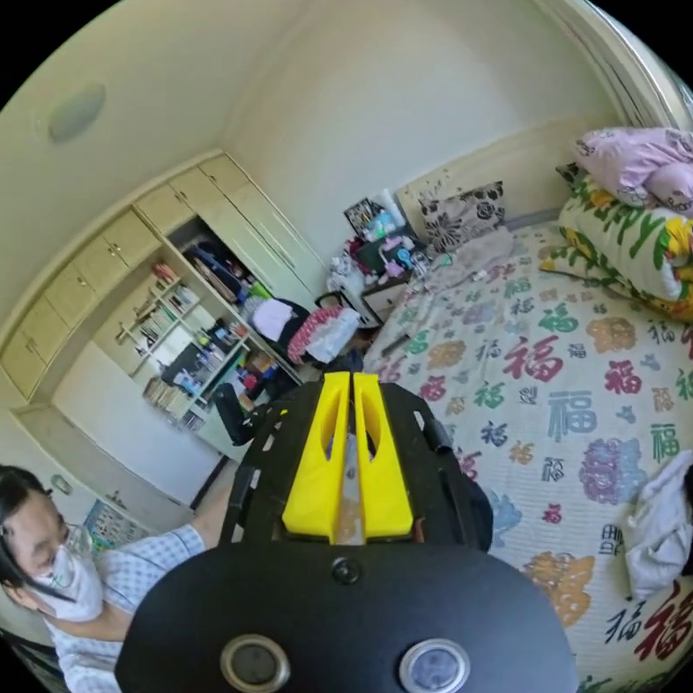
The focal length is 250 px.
The spot at (481, 227) sits 1.29 m from the camera.
The spot at (369, 311) appears at a camera distance of 2.18 m.
Depth comparison of the spot at (528, 277) and the spot at (235, 292): the farther is the spot at (235, 292).
Looking through the camera, the spot at (224, 178) is about 2.08 m away.
From the spot at (227, 263) to the spot at (481, 227) it is 2.31 m.
The depth gap between the spot at (323, 515) and the farther spot at (227, 263) is 2.30 m.
The distance separating the spot at (224, 178) and the spot at (235, 292) is roughly 1.25 m.
